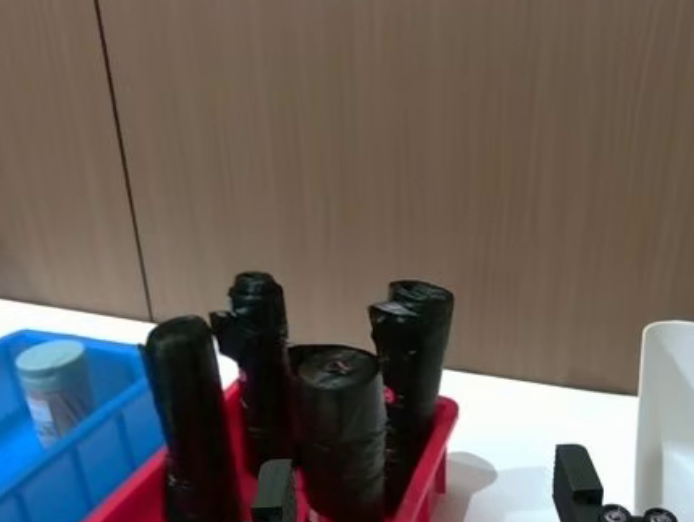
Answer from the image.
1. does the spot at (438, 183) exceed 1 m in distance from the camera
Nope.
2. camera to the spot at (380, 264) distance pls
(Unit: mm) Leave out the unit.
640
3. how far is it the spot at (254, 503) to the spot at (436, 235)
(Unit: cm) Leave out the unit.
47.8
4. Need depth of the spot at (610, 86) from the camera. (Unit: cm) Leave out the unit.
50.0
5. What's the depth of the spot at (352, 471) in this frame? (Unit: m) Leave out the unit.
0.336
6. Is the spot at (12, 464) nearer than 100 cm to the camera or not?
Yep.
